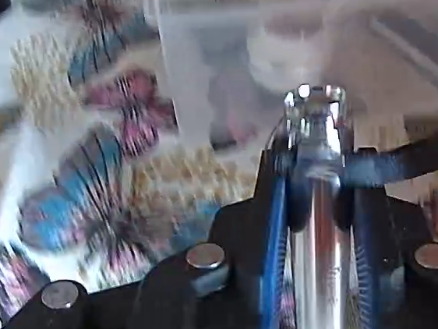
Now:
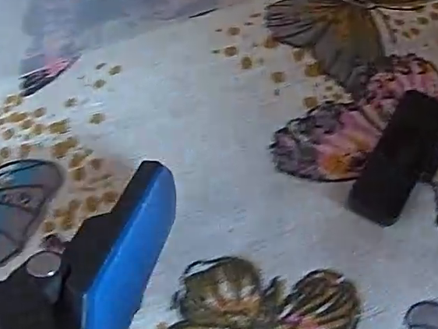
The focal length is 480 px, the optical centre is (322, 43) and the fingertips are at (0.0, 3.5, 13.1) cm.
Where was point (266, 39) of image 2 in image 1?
[404, 139]
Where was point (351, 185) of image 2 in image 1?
out of view
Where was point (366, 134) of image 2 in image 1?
out of view
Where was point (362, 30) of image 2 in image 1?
out of view
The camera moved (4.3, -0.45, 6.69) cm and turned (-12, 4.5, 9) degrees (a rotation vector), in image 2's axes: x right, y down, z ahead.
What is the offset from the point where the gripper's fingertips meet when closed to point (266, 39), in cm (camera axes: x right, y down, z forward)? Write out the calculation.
Match in image 1: (404, 139)
Lens distortion: small
Corrected for the turn = (404, 139) rotated by (12, -4.5, -9) degrees = (370, 26)
Shift in x = 370 - 266 = 104 px
Pixels from centre = 370 - 322 = 48 px
Depth = (focal length · move right - pixels from centre · move ahead) / shift = (480 · 4.3 - 48 · 6.69) / 104 = (2064 - 321.12) / 104 = 1742.88 / 104 = 16.8 cm
Right of the camera = (x - centre x) · depth / focal length = (266 - 322) · 16.8 / 480 = -2.0 cm
Down from the camera = (y - centre y) · depth / focal length = (39 - 43) · 16.8 / 480 = -0.1 cm
From the fingertips = (right, down, depth) - fingertips = (-2.0, -0.1, 16.8) - (0.0, 3.5, 13.1) = (-2.0, -3.6, 3.7) cm
If I closed now, would that point be between the fingertips? no
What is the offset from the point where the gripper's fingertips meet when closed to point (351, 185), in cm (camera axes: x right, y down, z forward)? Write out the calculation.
Match in image 1: out of view, so can't triangulate
Estimated depth ≈ 13.1 cm
Right of the camera = (x - centre x) · depth / focal length = (351 - 322) · 13.1 / 480 = 0.8 cm
Down from the camera = (y - centre y) · depth / focal length = (185 - 43) · 13.1 / 480 = 3.9 cm
From the fingertips = (right, down, depth) - fingertips = (0.8, 3.9, 13.1) - (0.0, 3.5, 13.1) = (0.8, 0.4, 0.0) cm
If I closed now, would that point be between the fingertips? yes
